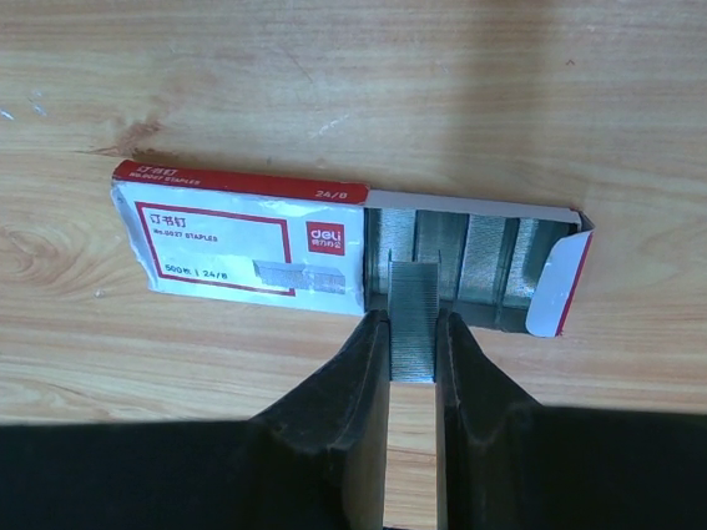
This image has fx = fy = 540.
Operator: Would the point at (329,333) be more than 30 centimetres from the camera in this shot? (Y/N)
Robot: N
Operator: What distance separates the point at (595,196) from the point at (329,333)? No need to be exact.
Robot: 10 centimetres
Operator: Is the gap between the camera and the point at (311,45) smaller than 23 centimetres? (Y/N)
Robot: Y
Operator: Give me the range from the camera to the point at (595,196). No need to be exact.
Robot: 13 centimetres
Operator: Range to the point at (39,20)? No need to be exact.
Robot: 14 centimetres
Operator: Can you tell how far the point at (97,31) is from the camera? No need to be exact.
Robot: 13 centimetres
